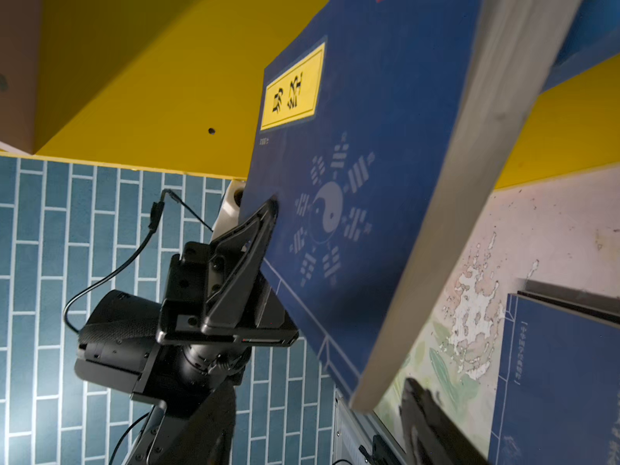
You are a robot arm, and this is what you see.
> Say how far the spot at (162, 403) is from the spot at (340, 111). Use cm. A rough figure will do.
25cm
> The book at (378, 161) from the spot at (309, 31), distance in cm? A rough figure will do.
11cm
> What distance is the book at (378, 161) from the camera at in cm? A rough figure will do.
8cm
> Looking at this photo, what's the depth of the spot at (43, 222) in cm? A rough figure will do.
51cm
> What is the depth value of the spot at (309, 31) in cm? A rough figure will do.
15cm
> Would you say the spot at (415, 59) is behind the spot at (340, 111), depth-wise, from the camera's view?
no
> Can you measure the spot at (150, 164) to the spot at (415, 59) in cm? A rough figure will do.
22cm
